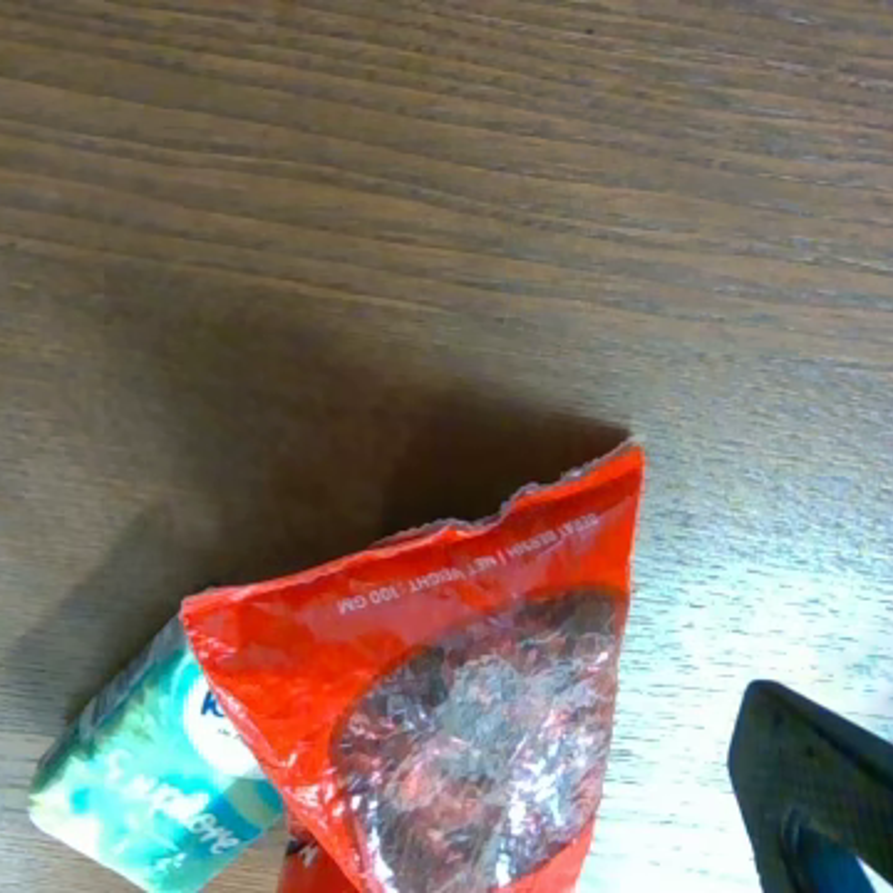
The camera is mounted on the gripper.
1. To shove the packet at <152, 795> toward the middle of the image, which side of it do you press on, left or right?
Left.
2. Suppose the robot wants the packet at <152, 795> to leave its view as fast as possible. Should it rotate the camera left or right?
Right.
